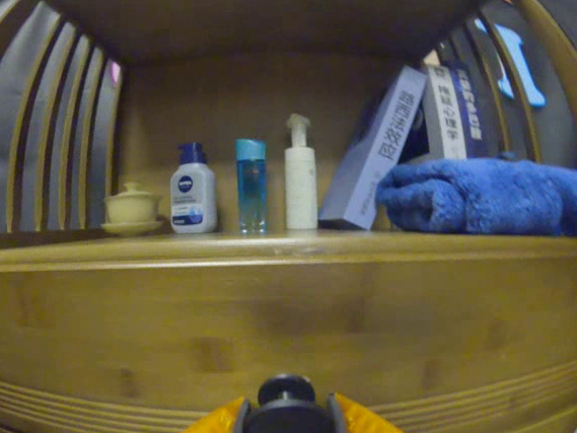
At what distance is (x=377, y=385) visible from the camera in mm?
147

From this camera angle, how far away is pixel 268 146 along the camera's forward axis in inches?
20.68

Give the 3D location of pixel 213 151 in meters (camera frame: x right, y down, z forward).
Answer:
(-0.119, -0.123, 0.520)

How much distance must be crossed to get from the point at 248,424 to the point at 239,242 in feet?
0.304

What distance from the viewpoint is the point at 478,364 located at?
15.2 cm

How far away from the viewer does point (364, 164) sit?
0.363 m

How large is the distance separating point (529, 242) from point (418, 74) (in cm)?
31.5

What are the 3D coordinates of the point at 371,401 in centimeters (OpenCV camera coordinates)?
(4.6, 11.1, 14.7)

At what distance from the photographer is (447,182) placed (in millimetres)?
197

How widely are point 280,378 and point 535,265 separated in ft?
0.543

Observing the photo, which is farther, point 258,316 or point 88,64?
point 88,64

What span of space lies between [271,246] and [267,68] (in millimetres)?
500

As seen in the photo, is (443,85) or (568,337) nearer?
(568,337)

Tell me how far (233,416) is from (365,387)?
7.3 cm

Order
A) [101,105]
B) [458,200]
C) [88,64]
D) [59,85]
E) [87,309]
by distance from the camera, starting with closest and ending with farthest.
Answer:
[87,309]
[458,200]
[59,85]
[88,64]
[101,105]

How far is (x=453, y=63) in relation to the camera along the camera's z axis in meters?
0.379

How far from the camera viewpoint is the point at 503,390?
0.151 metres

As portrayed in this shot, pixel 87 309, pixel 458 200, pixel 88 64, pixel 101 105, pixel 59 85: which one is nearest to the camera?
pixel 87 309

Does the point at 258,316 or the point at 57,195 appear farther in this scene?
the point at 57,195

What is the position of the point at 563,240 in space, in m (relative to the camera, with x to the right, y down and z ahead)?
(0.185, 0.007, 0.168)

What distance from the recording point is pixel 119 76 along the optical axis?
498mm

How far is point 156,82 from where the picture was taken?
1.718 ft

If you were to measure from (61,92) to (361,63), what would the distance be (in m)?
0.487
